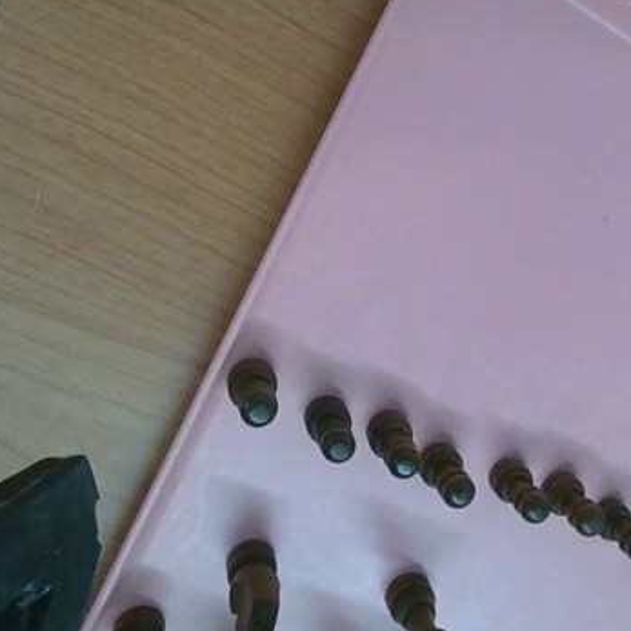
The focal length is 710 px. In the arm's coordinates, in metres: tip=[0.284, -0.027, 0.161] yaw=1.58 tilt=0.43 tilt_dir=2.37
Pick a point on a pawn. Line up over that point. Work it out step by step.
Pawn: at (440, 464)
Where the gripper would land: (288, 293)
Offset right in the image ≈ 0.049 m
Offset up in the image ≈ -0.061 m
Image right, in the arm's axes = (cos(yaw), sin(yaw)) = (cos(1.58), sin(1.58)) = (-0.009, 1.000)
Image up, in the arm's axes = (-sin(yaw), cos(yaw)) = (-1.000, -0.009)
Move = offset right × image right + offset up × image up = 0.049 × (-0.009, 1.000) + (-0.061) × (-1.000, -0.009) = (0.061, 0.050) m
Goal = tip + move = (0.284, -0.027) + (0.061, 0.050) = (0.345, 0.023) m
Distance to move = √(0.061² + 0.050²) = 0.079 m
Lined up before the move (within 0.02 m)? 0.079 ≥ 0.02, so no
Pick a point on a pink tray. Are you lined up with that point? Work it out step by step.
Pink tray: at (562, 240)
Where the gripper would land: (288, 293)
Offset right in the image ≈ 0.099 m
Offset up in the image ≈ 0.014 m
Image right, in the arm's axes = (cos(yaw), sin(yaw)) = (cos(1.58), sin(1.58)) = (-0.009, 1.000)
Image up, in the arm's axes = (-sin(yaw), cos(yaw)) = (-1.000, -0.009)
Move = offset right × image right + offset up × image up = 0.099 × (-0.009, 1.000) + 0.014 × (-1.000, -0.009) = (-0.015, 0.099) m
Goal = tip + move = (0.284, -0.027) + (-0.015, 0.099) = (0.269, 0.072) m
Distance to move = √((-0.015)² + 0.099²) = 0.100 m
Lined up (within 0.02 m)? 0.100 ≥ 0.02, so no
